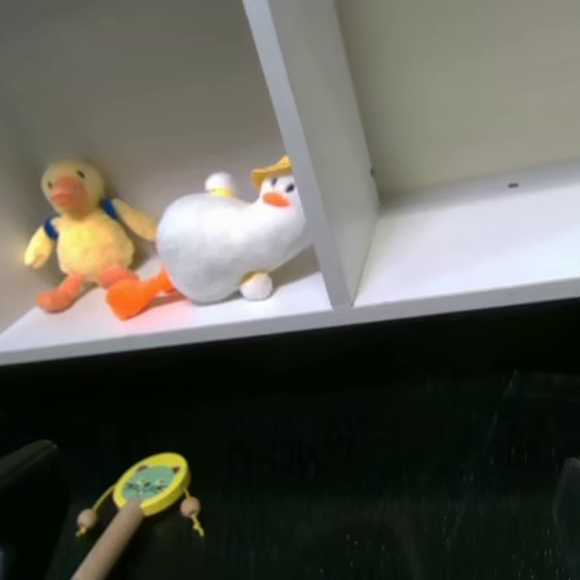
how much further forward from the jaw tips to the white plush duck located at 229,239
In mm, please. No need to be exact.
=> Approx. 205mm.
how much further forward from the jaw tips to the yellow plush duck located at 97,247
In mm, please. No need to be exact.
=> Approx. 271mm.
Relative to the hand, does the yellow plush duck located at 97,247 fall on the left or right?
=> Left.
